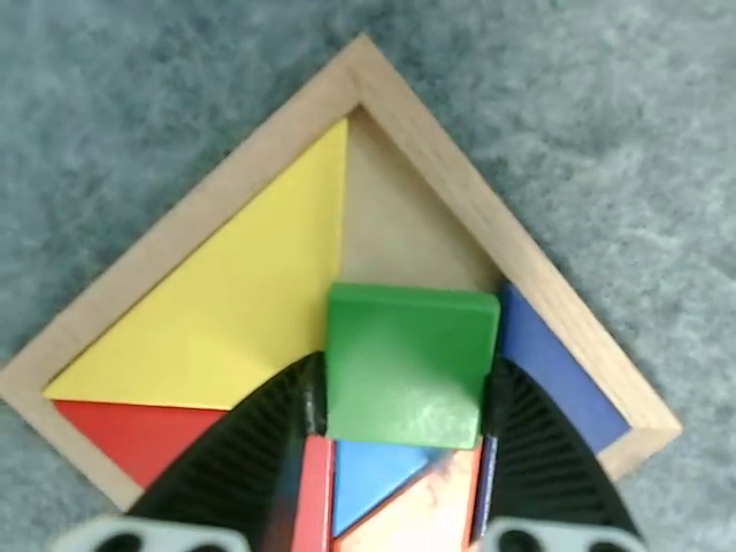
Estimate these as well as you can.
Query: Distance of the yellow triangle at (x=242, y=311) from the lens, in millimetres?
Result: approximately 118mm
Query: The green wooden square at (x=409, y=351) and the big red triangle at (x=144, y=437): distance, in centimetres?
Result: approximately 6.9cm
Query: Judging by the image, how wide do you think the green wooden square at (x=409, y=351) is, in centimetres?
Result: approximately 3.6cm
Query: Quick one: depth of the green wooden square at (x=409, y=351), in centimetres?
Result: approximately 11.3cm
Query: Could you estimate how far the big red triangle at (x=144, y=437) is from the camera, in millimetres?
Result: approximately 126mm
